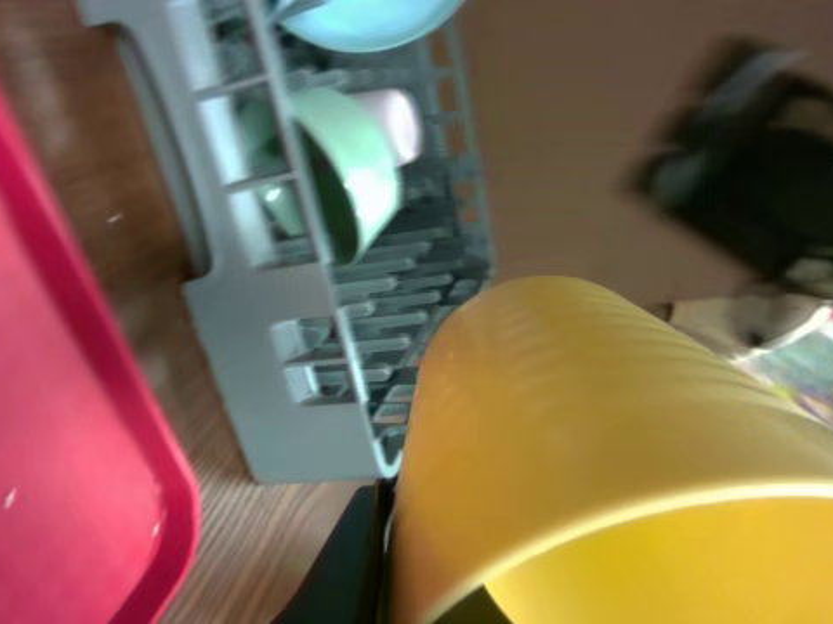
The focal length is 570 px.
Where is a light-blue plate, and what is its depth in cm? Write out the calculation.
Pixel: (360, 26)
Edge pixels: (285, 26), (438, 26)
Apparent size = 438 - 285 = 153 px
Real size ~ 11.2 cm
Distance = focal length * real size / apparent size = 570 * 11.2 / 153 = 41.7 cm
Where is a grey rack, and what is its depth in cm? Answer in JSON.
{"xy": [314, 328], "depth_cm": 35.7}
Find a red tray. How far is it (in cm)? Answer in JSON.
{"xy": [21, 520], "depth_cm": 24.8}
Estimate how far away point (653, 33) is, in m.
0.687
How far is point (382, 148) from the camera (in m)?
0.333
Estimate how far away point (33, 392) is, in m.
0.259
